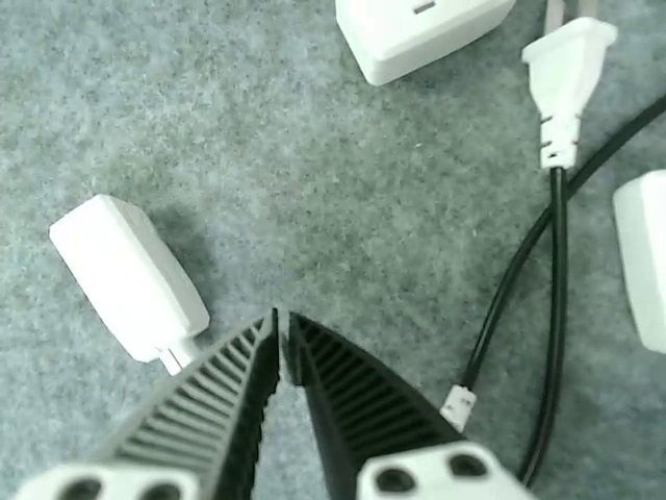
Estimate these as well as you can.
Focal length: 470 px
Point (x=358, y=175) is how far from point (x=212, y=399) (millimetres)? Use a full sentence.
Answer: The distance separating point (x=212, y=399) and point (x=358, y=175) is roughly 90 millimetres.
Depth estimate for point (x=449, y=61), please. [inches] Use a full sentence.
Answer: From the lens, point (x=449, y=61) is about 6.1 inches away.
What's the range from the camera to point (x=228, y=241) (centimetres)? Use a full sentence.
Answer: Point (x=228, y=241) lies at roughly 16.0 centimetres from the camera.
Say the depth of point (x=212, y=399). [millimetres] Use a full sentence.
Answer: The distance between the lens and point (x=212, y=399) is 91 millimetres.
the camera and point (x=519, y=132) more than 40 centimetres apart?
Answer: No.
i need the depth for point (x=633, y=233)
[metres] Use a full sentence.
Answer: The depth of point (x=633, y=233) is 0.133 metres.
